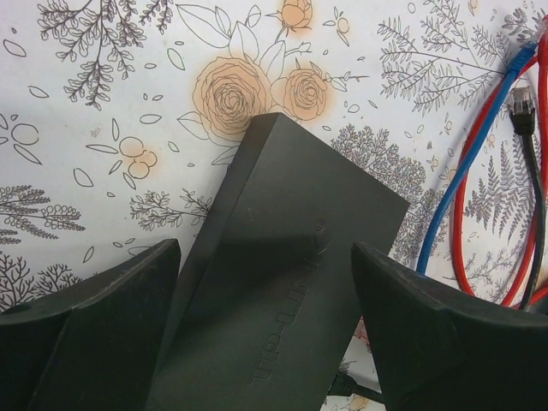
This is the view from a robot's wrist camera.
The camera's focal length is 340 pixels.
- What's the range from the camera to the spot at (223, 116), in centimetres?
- 15.7 cm.
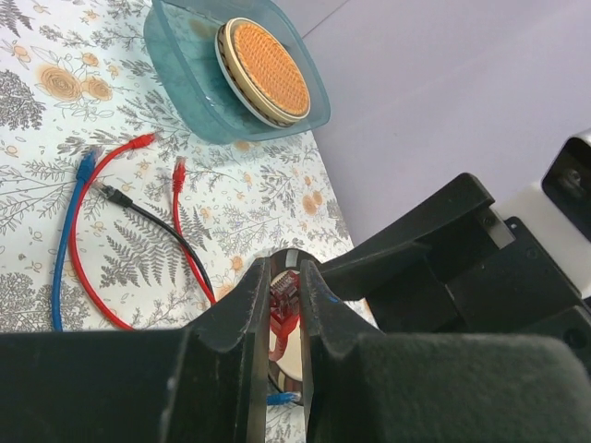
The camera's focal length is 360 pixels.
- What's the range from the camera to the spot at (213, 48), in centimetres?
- 60.7 cm.
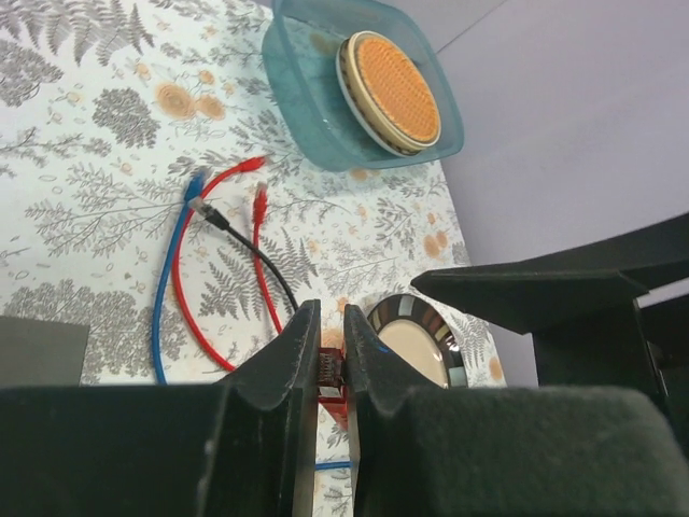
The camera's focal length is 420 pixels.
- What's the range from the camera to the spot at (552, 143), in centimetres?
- 69.2 cm.
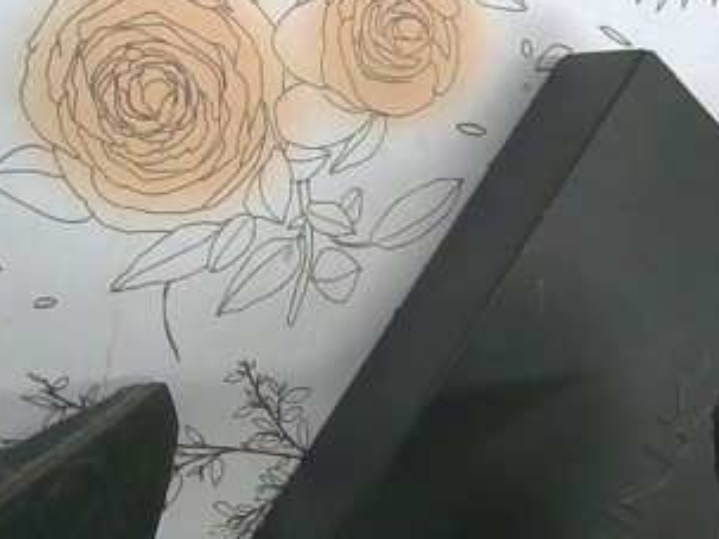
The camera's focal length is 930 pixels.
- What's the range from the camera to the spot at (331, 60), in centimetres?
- 15.8 cm.
